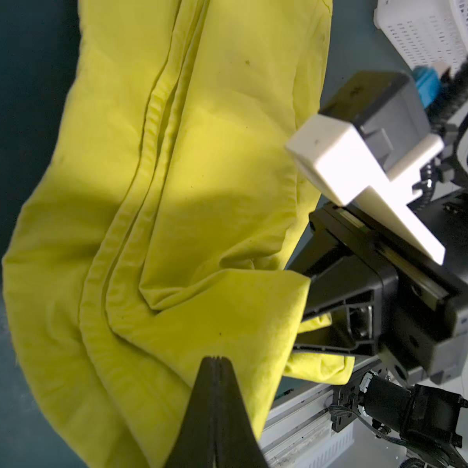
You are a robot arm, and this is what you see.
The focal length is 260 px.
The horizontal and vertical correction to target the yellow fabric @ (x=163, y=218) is 3.8 centimetres left and 0.9 centimetres up.
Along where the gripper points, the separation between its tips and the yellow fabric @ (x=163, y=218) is 10.8 centimetres.
